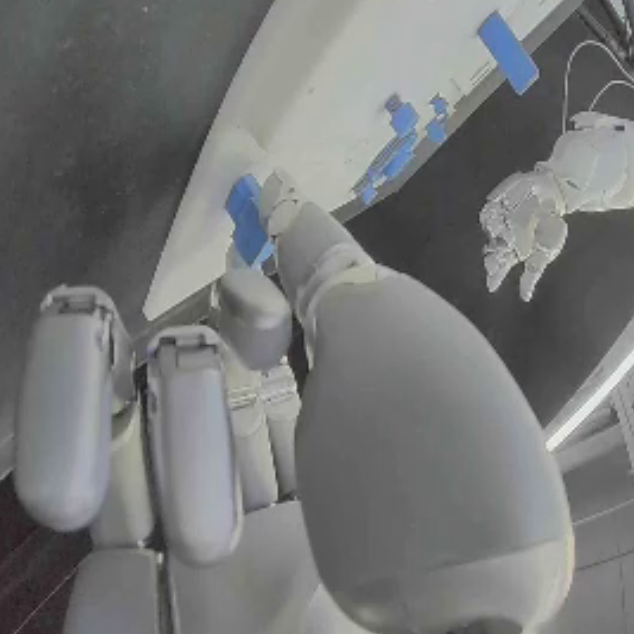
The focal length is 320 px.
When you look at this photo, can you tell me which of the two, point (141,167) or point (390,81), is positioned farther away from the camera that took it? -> Point (390,81) is further away.
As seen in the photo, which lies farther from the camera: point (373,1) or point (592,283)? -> The more distant is point (592,283).
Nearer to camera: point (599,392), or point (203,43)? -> point (203,43)
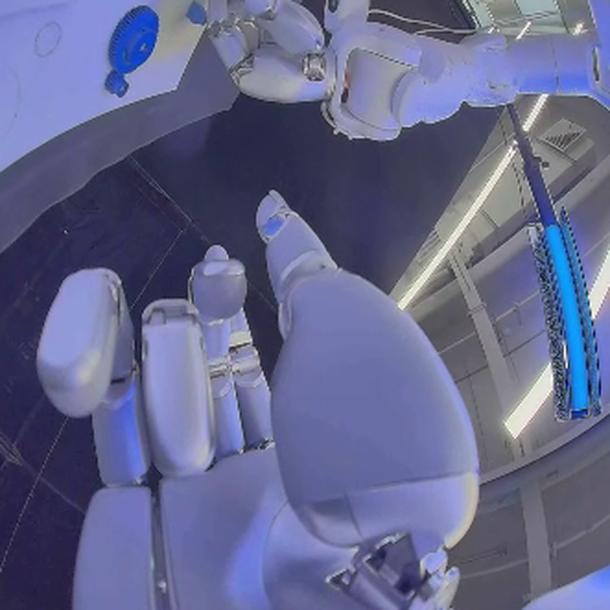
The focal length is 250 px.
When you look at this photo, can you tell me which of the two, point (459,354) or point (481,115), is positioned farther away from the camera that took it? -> Point (459,354) is further away.
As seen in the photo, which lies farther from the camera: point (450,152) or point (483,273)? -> The more distant is point (483,273).
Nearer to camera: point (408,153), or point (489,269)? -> point (408,153)
